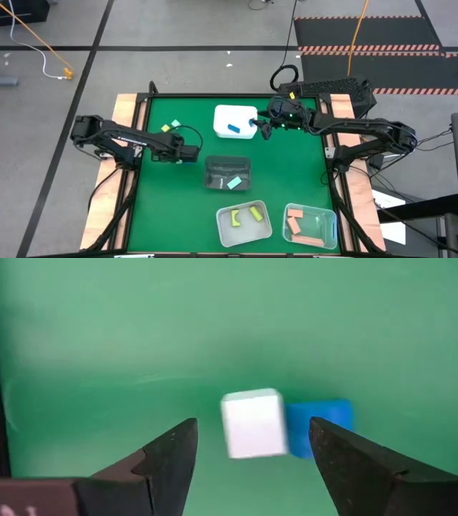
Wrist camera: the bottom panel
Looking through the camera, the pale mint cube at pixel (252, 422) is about 0.118 metres away.
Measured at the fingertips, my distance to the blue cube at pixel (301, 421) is 0.034 metres.
